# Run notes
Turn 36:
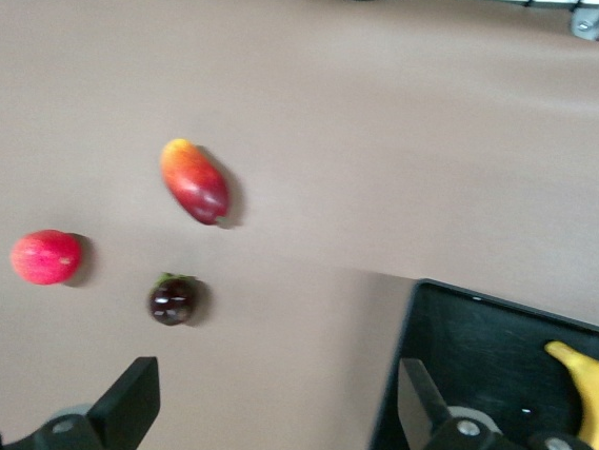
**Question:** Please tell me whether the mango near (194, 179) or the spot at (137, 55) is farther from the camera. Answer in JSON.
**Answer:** {"estimate": "spot at (137, 55)"}

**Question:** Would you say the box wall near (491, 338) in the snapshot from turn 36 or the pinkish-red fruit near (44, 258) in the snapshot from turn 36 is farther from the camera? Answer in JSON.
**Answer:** {"estimate": "pinkish-red fruit"}

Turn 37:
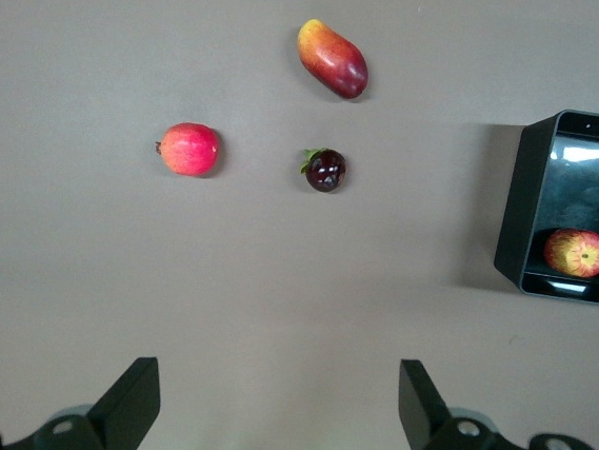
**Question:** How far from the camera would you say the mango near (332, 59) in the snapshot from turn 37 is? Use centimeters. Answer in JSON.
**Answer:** {"estimate_cm": 54.4}

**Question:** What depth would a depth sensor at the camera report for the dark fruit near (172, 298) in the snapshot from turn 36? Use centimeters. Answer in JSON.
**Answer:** {"estimate_cm": 49.8}

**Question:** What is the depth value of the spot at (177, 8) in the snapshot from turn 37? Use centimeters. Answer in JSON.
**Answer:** {"estimate_cm": 59.6}

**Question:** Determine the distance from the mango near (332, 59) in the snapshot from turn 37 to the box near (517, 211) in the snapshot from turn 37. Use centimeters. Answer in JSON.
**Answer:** {"estimate_cm": 33.6}

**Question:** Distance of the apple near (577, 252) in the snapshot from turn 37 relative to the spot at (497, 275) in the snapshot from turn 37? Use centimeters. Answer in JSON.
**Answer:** {"estimate_cm": 11.5}

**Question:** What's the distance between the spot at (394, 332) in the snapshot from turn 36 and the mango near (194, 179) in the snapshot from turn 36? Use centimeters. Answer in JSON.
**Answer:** {"estimate_cm": 30.0}

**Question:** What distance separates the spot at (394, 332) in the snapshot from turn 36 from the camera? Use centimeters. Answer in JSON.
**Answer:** {"estimate_cm": 48.2}

